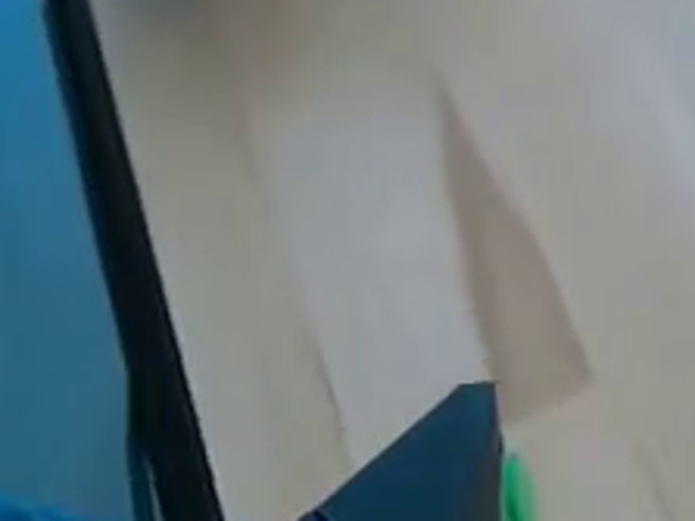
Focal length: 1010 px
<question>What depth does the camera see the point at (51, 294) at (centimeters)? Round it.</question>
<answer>158cm.</answer>
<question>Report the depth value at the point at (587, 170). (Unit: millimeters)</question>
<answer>305mm.</answer>
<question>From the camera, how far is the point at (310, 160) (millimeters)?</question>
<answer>359mm.</answer>
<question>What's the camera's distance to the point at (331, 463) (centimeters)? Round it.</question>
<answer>33cm.</answer>
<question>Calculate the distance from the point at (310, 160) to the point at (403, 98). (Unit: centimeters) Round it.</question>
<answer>4cm.</answer>
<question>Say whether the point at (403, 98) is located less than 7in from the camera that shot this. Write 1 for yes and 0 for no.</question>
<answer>0</answer>
